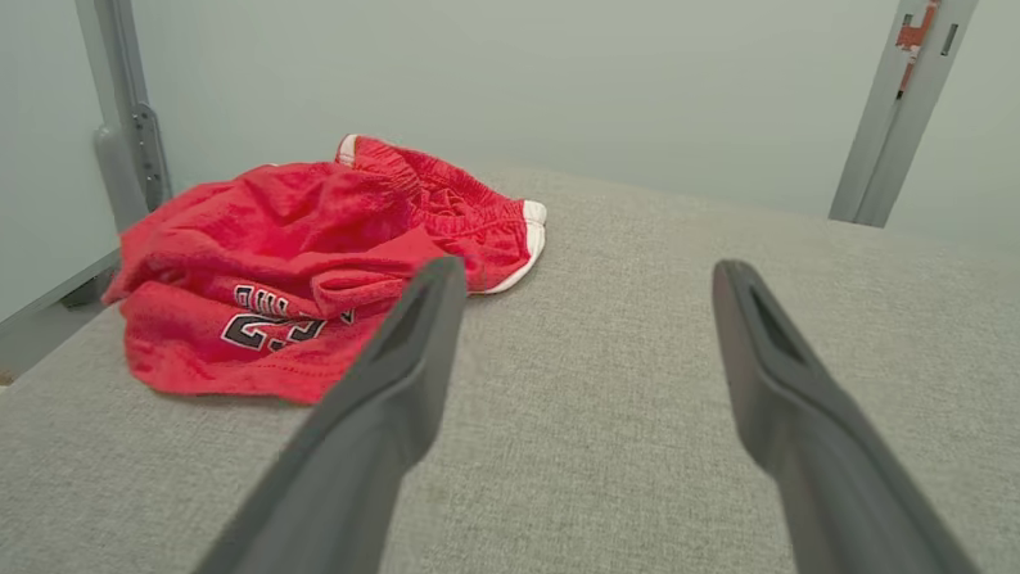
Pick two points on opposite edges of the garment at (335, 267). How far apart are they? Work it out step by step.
True span ≈ 21.8 cm
Endpoints: (125, 337), (536, 201)
Apparent span = sqrt((536 - 125)^2 + (337 - 201)^2) = 433 px
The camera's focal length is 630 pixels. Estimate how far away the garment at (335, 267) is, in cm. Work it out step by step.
Depth = focal length * true span / apparent span = 630 * 21.8 / 433 = 31.7 cm
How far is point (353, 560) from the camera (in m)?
0.066
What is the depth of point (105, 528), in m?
0.215
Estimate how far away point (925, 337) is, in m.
0.351
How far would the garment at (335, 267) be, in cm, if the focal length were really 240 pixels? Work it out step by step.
Depth = focal length * true span / apparent span = 240 * 21.8 / 433 = 12.1 cm
